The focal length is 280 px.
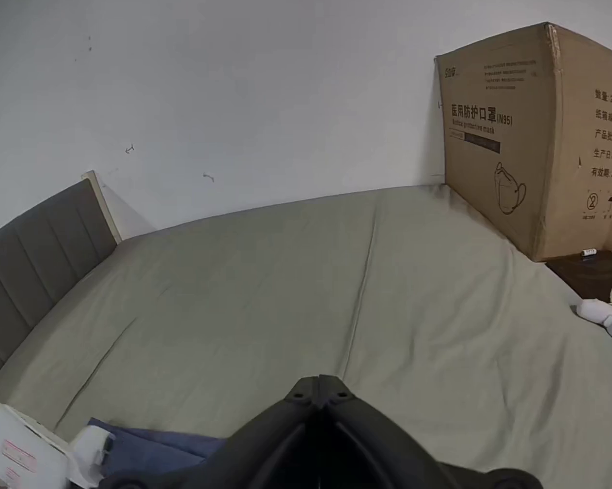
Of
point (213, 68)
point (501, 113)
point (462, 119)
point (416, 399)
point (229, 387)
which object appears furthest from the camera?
point (213, 68)

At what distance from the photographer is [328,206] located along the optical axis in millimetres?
933

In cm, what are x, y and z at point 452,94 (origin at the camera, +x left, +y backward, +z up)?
(-48.2, -75.6, 51.6)

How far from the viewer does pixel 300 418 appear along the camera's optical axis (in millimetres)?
73

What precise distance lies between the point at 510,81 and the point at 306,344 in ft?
2.271

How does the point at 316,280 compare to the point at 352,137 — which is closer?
the point at 316,280

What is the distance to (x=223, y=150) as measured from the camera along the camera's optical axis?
1004mm

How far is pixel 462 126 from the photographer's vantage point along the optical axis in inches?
29.03

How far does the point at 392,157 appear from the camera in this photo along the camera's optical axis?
3.201 feet

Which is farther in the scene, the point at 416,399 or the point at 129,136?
the point at 129,136

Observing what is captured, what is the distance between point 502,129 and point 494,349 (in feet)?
1.720

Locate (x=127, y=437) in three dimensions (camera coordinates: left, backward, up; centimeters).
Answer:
(26.8, -27.9, -27.5)

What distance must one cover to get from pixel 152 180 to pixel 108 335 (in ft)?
2.522

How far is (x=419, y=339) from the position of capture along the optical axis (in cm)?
36.8

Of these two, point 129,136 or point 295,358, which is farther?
point 129,136

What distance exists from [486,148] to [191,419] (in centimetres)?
88.4

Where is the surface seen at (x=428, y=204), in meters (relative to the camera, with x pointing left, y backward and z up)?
(-0.386, -0.816, 0.134)

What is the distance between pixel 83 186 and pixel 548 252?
1.654m

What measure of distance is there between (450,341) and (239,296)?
40.9cm

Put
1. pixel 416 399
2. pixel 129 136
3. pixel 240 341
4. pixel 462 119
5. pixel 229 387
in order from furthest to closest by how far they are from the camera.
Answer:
pixel 129 136
pixel 462 119
pixel 240 341
pixel 229 387
pixel 416 399

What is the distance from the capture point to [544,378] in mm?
244

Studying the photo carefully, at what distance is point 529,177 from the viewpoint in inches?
17.82

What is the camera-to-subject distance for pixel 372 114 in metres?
0.910
